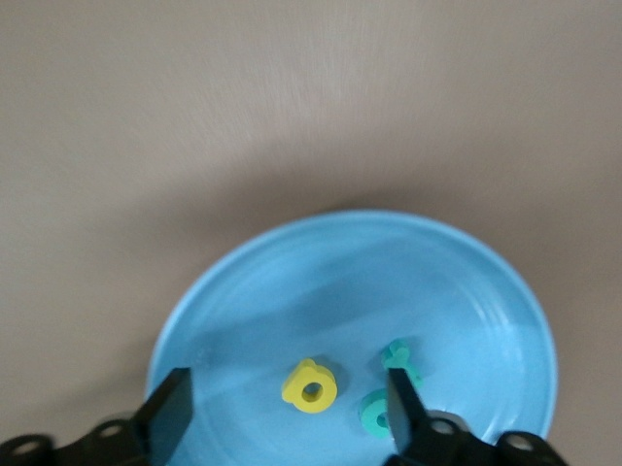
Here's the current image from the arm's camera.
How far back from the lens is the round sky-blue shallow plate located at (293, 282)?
0.185 meters.
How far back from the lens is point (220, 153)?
0.175 meters.
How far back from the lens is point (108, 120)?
0.169 meters.
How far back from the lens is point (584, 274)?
0.200 meters.
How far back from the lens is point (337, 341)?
0.194 meters.
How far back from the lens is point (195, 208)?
0.180 meters.
